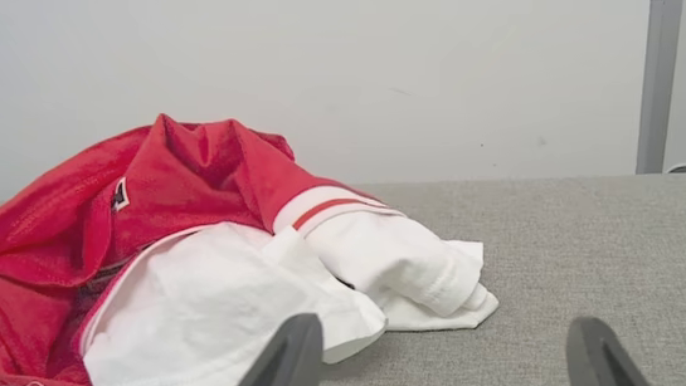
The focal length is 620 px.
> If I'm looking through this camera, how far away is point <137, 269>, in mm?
Approximately 293 mm
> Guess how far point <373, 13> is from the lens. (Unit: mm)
Approximately 632 mm
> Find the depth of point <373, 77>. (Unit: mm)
Approximately 659 mm
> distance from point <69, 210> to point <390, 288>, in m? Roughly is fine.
Approximately 0.15 m
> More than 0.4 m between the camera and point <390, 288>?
Nope
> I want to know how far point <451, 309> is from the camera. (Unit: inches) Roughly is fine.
Approximately 11 in
